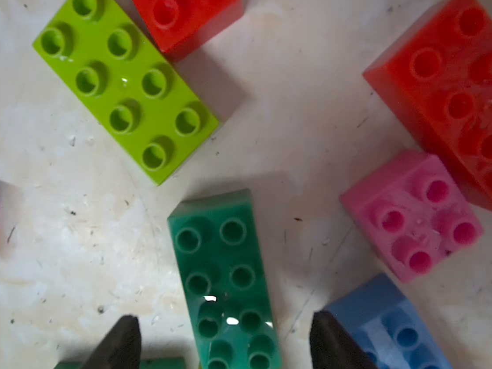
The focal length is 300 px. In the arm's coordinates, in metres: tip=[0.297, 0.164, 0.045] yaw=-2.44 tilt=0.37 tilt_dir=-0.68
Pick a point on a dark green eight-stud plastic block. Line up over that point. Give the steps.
Dark green eight-stud plastic block: pixel (222, 260)
Spot straight below the gripper: (225, 318)
Gap right in the image ≈ -0.002 m
Gap up in the image ≈ 0.021 m
Image right, in the arm's axes = (cos(yaw), sin(yaw)) = (cos(-2.44), sin(-2.44)) = (-0.764, -0.645)
Image up, in the arm's axes = (-sin(yaw), cos(yaw)) = (0.645, -0.764)
Move = gap right * image right + gap up * image up = -0.002 * (-0.764, -0.645) + 0.021 * (0.645, -0.764) = (0.015, -0.015) m
New position = tip + move = (0.297, 0.164) + (0.015, -0.015) = (0.312, 0.149) m
Distance to move = sqrt(0.015^2 + (-0.015)^2) = 0.021 m
Lined up already (within 0.02 m)? 0.021 >= 0.02, so no
